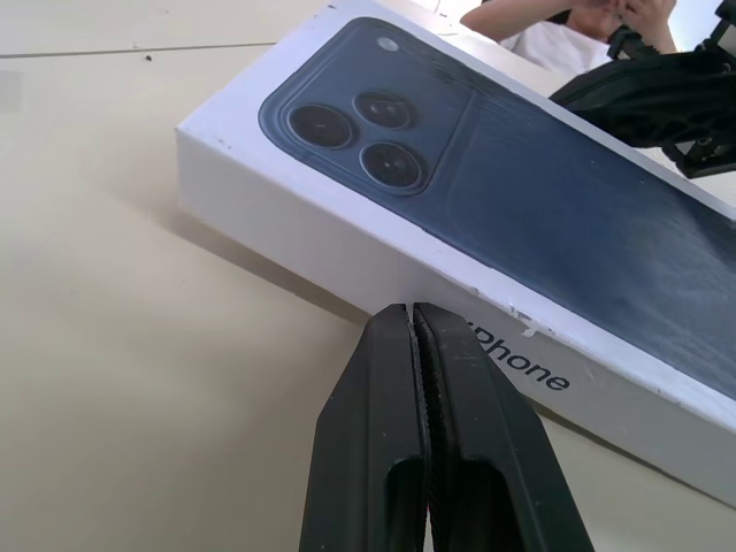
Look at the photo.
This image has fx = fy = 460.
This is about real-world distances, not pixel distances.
spatial distance point column 144, row 63 to point column 434, row 120 - 12.7 cm.
nearer the camera, point column 144, row 63 or point column 434, row 120 - Point column 434, row 120.
point column 462, row 138–point column 492, row 177 distance - 1.5 cm.
camera-to-point column 298, row 212 distance - 9.3 cm.
